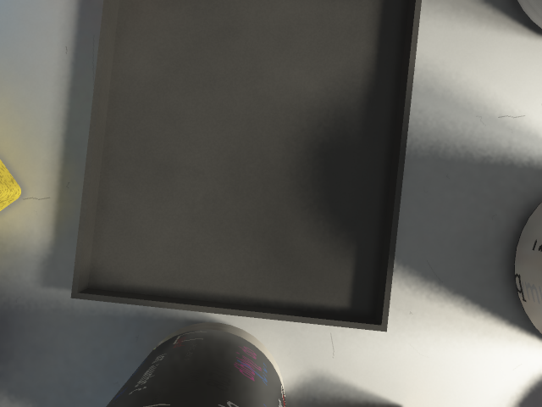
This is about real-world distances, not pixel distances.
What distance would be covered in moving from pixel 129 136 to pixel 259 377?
109 mm

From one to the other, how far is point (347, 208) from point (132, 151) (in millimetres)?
89

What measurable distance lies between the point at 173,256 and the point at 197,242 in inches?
0.44

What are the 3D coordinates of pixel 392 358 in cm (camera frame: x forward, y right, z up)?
(24.7, 4.9, -6.2)

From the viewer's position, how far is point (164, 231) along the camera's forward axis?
24.4 cm

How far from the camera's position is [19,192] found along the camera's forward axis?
0.798 feet

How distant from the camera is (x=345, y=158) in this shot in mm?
245

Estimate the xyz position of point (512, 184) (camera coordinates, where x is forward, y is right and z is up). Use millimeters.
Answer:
(248, 98, 8)

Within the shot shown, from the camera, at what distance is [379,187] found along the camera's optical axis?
24.5cm

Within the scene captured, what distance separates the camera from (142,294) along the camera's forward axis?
0.796 ft

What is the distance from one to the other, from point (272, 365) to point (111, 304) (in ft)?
0.230

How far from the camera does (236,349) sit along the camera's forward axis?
210mm

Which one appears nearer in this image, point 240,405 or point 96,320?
point 240,405

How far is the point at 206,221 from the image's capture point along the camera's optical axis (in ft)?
0.801

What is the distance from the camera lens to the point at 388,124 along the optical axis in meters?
0.245

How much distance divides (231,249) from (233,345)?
43 millimetres

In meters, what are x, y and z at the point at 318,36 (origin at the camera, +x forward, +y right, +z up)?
(0.245, 0.019, 0.067)

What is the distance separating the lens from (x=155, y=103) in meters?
0.245

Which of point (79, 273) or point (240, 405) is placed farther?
point (79, 273)

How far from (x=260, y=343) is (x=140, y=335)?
4.9cm
